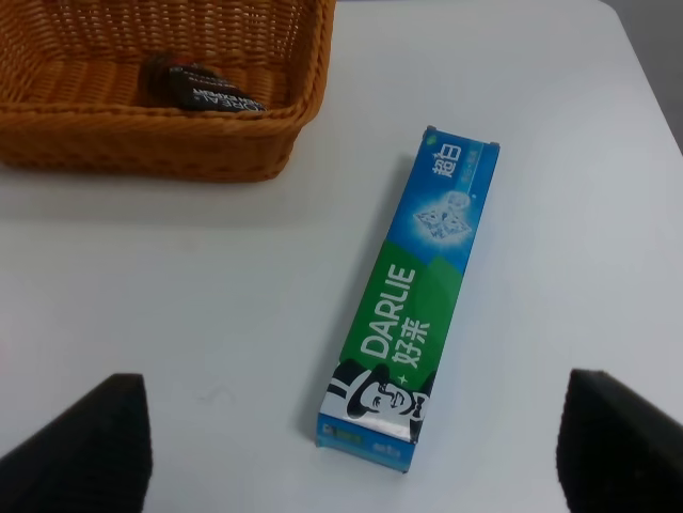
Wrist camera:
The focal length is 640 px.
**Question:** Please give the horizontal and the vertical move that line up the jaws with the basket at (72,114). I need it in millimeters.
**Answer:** 174 to the left / 1 up

